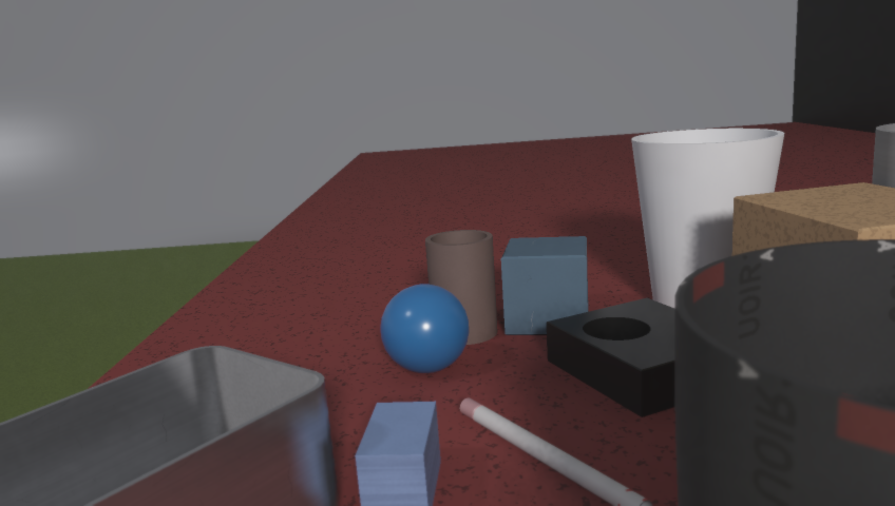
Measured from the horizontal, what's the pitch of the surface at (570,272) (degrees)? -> 90
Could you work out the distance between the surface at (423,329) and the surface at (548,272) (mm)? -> 84
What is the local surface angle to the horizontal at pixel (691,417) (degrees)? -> 89
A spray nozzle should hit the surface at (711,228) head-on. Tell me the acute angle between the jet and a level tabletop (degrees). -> 7
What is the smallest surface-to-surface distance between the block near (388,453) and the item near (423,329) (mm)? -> 64
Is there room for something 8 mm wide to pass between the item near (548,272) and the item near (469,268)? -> nope
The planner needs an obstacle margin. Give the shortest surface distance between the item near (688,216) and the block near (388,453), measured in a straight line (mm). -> 186
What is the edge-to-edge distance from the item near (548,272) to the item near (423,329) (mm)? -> 35
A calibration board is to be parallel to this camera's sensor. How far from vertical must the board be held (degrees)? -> 14
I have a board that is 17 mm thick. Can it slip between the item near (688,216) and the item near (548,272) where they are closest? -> yep
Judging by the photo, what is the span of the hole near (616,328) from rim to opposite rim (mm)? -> 31
